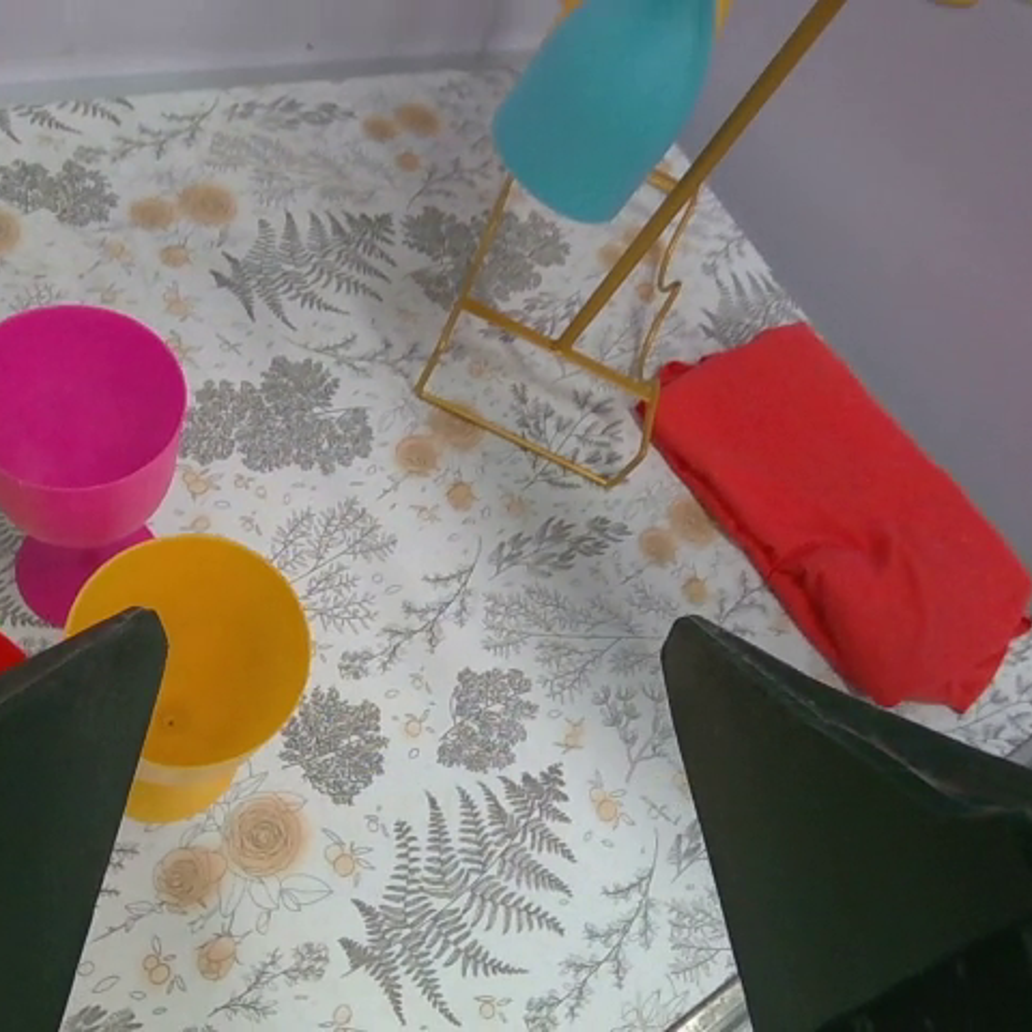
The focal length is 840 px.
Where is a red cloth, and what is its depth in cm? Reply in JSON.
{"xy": [889, 570], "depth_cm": 58.2}
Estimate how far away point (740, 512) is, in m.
0.586
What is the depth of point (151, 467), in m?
0.312
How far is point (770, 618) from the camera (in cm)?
57.5
